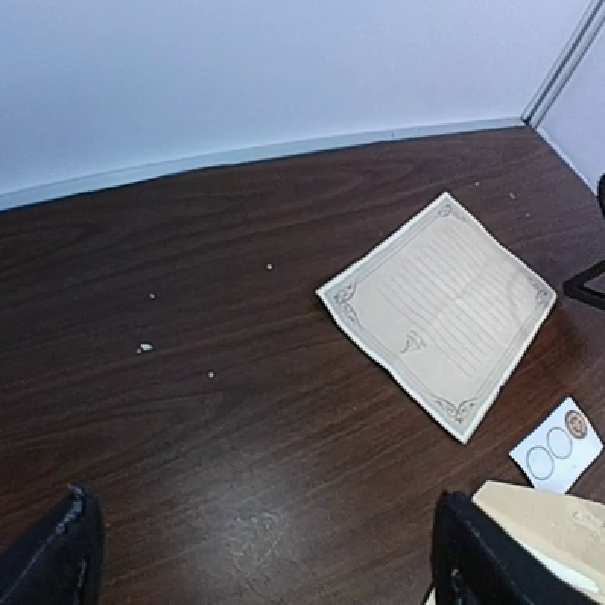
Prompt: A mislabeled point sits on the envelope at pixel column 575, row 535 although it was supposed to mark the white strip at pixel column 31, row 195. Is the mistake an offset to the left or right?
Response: right

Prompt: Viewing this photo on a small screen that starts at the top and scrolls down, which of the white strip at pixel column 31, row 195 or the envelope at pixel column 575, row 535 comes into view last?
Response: the envelope

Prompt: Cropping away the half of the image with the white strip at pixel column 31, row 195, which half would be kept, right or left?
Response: right

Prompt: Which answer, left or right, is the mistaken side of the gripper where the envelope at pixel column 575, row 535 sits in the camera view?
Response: left

